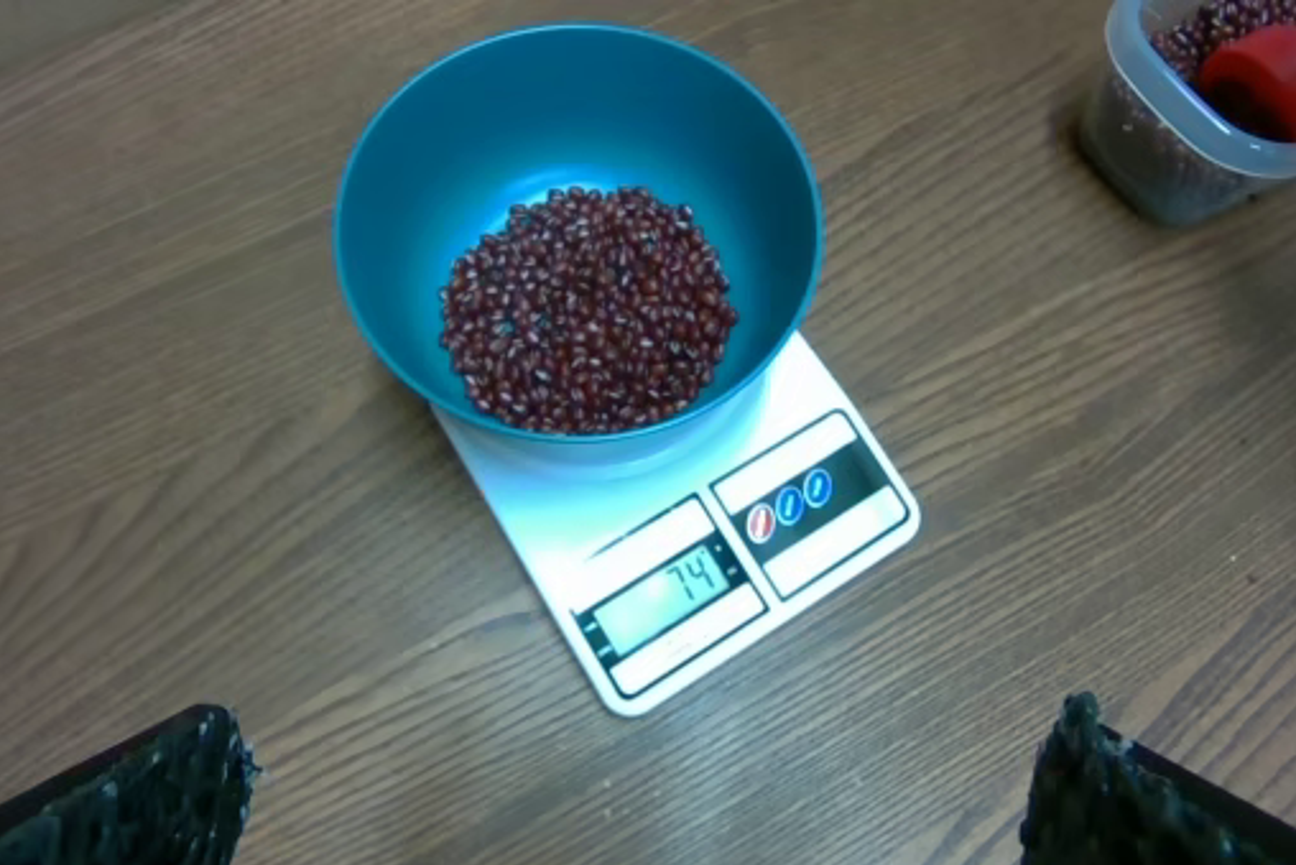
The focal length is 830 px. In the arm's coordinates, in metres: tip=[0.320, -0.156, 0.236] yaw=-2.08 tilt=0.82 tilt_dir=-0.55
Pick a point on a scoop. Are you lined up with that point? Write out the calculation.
Scoop: pixel (1274, 80)
Where the gripper would land if lowered straight down: (621, 768)
Error right in the image: about 0.282 m
Error up in the image: about 0.283 m
Image right, in the arm's axes = (cos(yaw), sin(yaw)) = (cos(-2.08), sin(-2.08)) = (-0.487, -0.873)
Image up, in the arm's axes = (-sin(yaw), cos(yaw)) = (0.873, -0.487)
Move = error right * image right + error up * image up = 0.282 * (-0.487, -0.873) + 0.283 * (0.873, -0.487) = (0.110, -0.384) m
New position = tip + move = (0.320, -0.156) + (0.110, -0.384) = (0.430, -0.540) m
Length of the move = sqrt(0.110^2 + (-0.384)^2) = 0.399 m
Lined up (within 0.02 m)? 0.399 >= 0.02, so no
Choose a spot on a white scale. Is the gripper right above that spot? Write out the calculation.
White scale: pixel (695, 526)
Where the gripper would land if lowered straight down: (621, 768)
Error right in the image: about 0.028 m
Error up in the image: about 0.091 m
Image right, in the arm's axes = (cos(yaw), sin(yaw)) = (cos(-2.08), sin(-2.08)) = (-0.487, -0.873)
Image up, in the arm's axes = (-sin(yaw), cos(yaw)) = (0.873, -0.487)
Move = error right * image right + error up * image up = 0.028 * (-0.487, -0.873) + 0.091 * (0.873, -0.487) = (0.066, -0.069) m
New position = tip + move = (0.320, -0.156) + (0.066, -0.069) = (0.386, -0.225) m
Length of the move = sqrt(0.066^2 + (-0.069)^2) = 0.095 m
Lined up (within 0.02 m)? 0.095 >= 0.02, so no
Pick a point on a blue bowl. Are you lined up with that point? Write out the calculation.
Blue bowl: pixel (593, 105)
Where the gripper would land if lowered straight down: (621, 768)
Error right in the image: about -0.017 m
Error up in the image: about 0.250 m
Image right, in the arm's axes = (cos(yaw), sin(yaw)) = (cos(-2.08), sin(-2.08)) = (-0.487, -0.873)
Image up, in the arm's axes = (-sin(yaw), cos(yaw)) = (0.873, -0.487)
Move = error right * image right + error up * image up = -0.017 * (-0.487, -0.873) + 0.250 * (0.873, -0.487) = (0.227, -0.107) m
New position = tip + move = (0.320, -0.156) + (0.227, -0.107) = (0.547, -0.263) m
Length of the move = sqrt(0.227^2 + (-0.107)^2) = 0.251 m
Lined up (within 0.02 m)? 0.251 >= 0.02, so no
